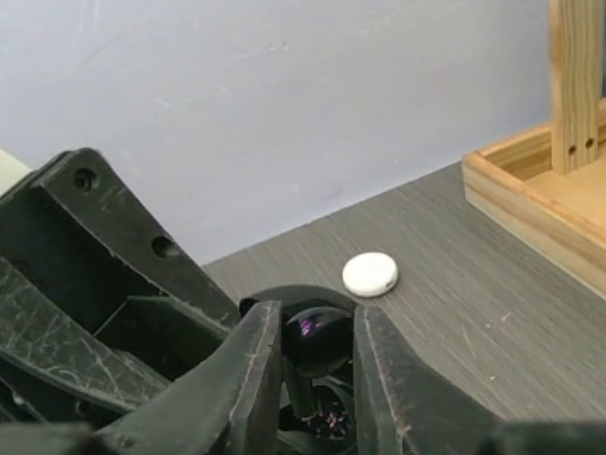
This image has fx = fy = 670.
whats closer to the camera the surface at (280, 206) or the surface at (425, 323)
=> The surface at (425, 323).
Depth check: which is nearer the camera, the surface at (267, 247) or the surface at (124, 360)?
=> The surface at (124, 360).
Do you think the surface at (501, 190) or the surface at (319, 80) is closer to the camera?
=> The surface at (501, 190).
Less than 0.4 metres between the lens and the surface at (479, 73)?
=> No.
